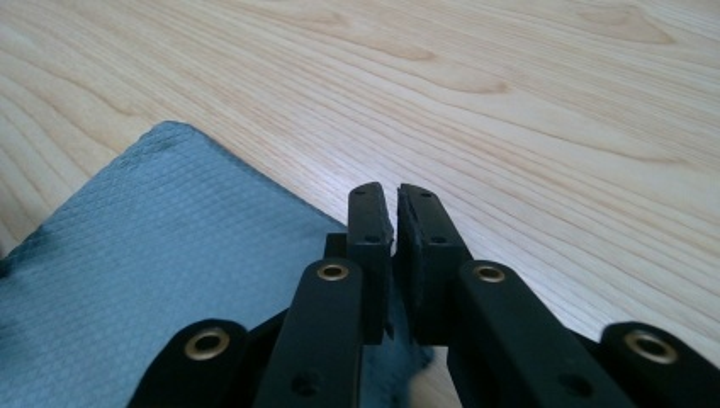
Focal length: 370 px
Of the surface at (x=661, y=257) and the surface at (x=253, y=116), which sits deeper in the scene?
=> surface at (x=253, y=116)
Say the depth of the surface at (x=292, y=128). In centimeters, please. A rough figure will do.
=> 14
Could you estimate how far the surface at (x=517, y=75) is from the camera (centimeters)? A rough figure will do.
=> 15
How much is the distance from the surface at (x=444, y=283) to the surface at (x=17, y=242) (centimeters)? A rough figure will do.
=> 14
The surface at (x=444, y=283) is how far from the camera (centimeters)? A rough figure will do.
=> 7
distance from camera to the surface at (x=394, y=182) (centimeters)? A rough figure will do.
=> 13
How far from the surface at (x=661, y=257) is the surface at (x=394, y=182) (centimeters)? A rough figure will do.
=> 8
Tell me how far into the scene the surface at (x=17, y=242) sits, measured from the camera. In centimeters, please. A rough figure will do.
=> 13
